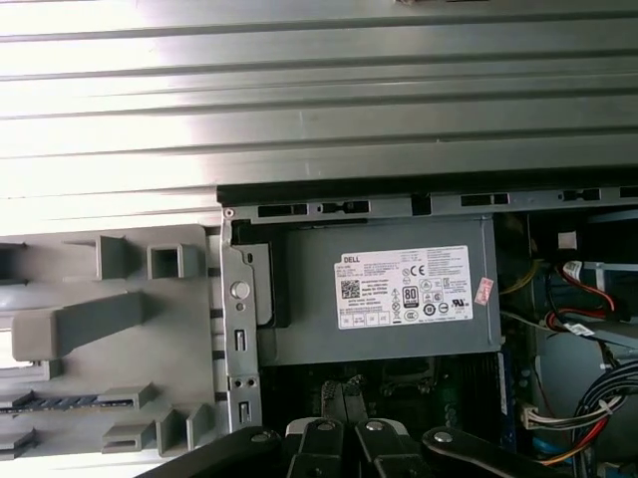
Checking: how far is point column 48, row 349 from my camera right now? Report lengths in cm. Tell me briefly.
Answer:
In camera coordinates, point column 48, row 349 has a depth of 23 cm.
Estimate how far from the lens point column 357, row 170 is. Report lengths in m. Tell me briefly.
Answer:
Relative to the camera, point column 357, row 170 sits at a depth of 0.39 m.
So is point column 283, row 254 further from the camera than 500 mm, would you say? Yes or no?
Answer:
no
